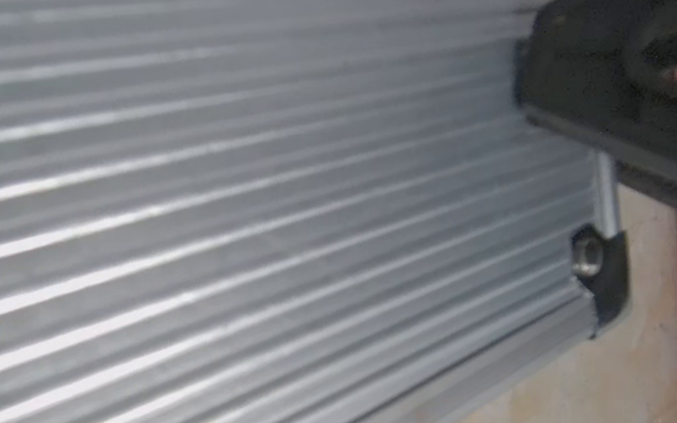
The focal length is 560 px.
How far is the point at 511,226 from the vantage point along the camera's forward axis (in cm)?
10.1

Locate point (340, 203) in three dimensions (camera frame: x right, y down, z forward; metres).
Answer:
(0.000, -0.001, 0.080)

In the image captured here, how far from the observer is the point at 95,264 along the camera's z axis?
56 mm

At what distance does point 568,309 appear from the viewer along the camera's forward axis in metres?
0.109

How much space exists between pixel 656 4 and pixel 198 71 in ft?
0.222

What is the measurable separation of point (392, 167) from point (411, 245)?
11mm

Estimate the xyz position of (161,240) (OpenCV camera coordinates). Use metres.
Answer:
(-0.020, 0.003, 0.062)

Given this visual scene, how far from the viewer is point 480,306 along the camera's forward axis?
0.094 meters

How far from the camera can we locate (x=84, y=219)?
5.6 cm

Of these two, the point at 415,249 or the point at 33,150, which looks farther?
the point at 415,249

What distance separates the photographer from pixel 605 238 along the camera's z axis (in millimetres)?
118

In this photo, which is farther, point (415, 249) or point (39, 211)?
point (415, 249)

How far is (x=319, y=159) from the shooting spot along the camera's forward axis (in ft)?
0.257

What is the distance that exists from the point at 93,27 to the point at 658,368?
0.945 ft

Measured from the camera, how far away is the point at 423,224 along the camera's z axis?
0.089 meters

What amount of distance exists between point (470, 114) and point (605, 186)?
3.6 cm

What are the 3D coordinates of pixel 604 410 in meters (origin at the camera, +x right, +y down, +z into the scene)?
(0.102, 0.077, 0.252)

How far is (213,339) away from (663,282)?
27.0 cm

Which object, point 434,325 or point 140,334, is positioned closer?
point 140,334

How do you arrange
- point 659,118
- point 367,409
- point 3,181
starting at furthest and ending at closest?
1. point 659,118
2. point 367,409
3. point 3,181

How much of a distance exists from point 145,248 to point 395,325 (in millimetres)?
38

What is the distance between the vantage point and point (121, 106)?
6.1 centimetres

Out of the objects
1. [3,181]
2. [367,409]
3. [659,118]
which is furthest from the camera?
[659,118]
